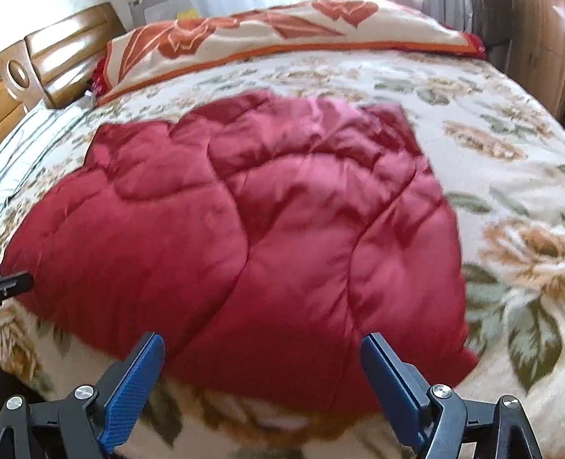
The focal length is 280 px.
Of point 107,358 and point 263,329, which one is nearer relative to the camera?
point 263,329

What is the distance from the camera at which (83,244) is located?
0.170 metres

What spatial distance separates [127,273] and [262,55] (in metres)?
0.915

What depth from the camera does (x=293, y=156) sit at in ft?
0.698

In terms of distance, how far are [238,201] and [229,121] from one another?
135mm

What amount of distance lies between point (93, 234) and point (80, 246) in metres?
0.015

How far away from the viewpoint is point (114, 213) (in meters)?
0.185

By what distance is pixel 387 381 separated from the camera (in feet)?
0.259

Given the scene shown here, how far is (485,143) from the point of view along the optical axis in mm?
366

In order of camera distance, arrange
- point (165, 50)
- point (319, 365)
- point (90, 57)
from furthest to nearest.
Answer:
point (90, 57), point (165, 50), point (319, 365)

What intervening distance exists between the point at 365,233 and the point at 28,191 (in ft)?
2.761

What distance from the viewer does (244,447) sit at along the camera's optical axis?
0.148m

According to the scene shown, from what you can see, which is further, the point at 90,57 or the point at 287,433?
the point at 90,57

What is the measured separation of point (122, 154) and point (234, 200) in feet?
0.602

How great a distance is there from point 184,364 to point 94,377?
139 millimetres

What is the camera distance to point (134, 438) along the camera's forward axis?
155 millimetres

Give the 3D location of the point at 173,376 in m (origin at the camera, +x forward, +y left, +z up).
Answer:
(0.152, 0.070, -0.095)

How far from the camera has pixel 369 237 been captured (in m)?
0.168

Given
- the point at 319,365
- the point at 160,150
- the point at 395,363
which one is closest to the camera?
the point at 395,363

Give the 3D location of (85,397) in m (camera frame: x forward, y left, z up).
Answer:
(0.054, 0.057, -0.047)

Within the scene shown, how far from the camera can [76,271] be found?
0.161 meters

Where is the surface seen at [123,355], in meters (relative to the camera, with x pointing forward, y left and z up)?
(0.155, 0.110, -0.085)

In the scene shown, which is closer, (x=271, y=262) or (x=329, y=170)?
(x=271, y=262)
